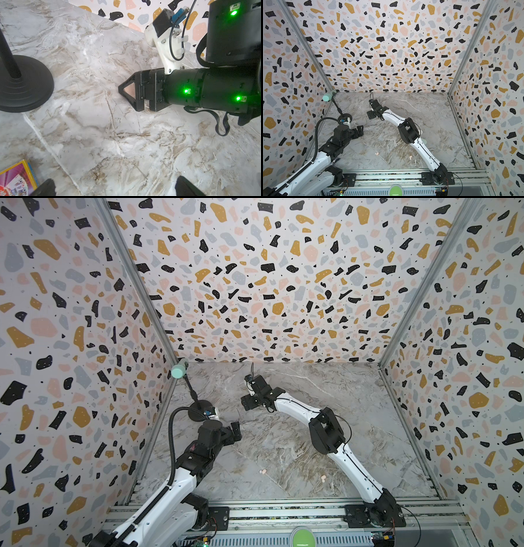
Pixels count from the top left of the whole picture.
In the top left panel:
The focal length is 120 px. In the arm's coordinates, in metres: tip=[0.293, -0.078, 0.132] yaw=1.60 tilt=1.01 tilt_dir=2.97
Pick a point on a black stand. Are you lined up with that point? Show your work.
Black stand: pixel (15, 83)
Spot straight below the gripper: (90, 188)
Error right in the picture: about -0.146 m
Error up in the picture: about 0.151 m
Picture right, in the arm's axes = (cos(yaw), sin(yaw)) = (cos(1.60), sin(1.60)) = (-0.029, 1.000)
Picture up, in the arm's axes = (-sin(yaw), cos(yaw)) = (-1.000, -0.029)
Move = error right * picture right + error up * picture up = -0.146 * (-0.029, 1.000) + 0.151 * (-1.000, -0.029) = (-0.147, -0.150) m
Target = tip + move = (0.293, -0.078) + (-0.147, -0.150) = (0.146, -0.228) m
Distance to move = sqrt((-0.147)^2 + (-0.150)^2) = 0.210 m
Lined up (within 0.02 m)? 0.210 >= 0.02, so no
